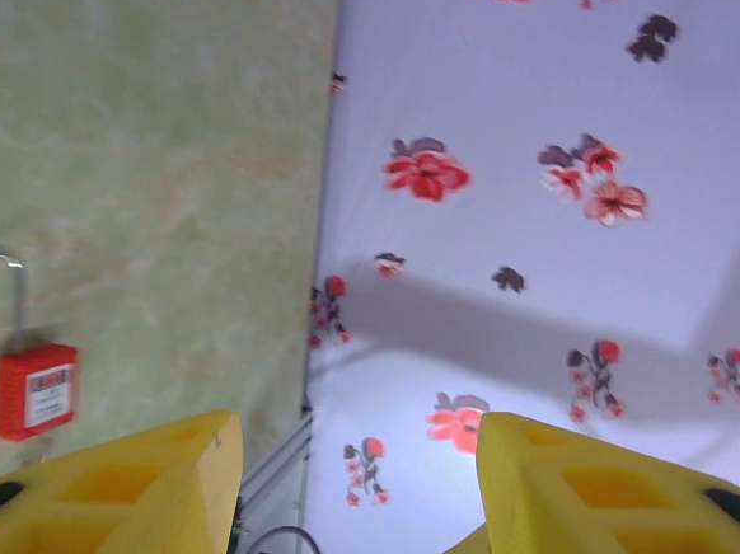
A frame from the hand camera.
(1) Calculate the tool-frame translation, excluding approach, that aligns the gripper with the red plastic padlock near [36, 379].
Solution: Left by 18.0 cm, down by 12.5 cm.
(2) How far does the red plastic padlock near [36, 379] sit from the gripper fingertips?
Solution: 25.7 cm.
